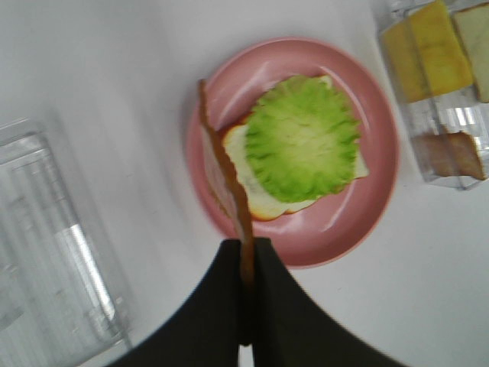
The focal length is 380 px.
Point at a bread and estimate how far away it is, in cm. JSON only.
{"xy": [440, 51], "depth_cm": 33.7}
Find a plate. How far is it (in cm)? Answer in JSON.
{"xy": [316, 235], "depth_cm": 36.5}
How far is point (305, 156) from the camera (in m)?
0.339
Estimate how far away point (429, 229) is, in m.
0.412
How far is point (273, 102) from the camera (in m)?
0.336
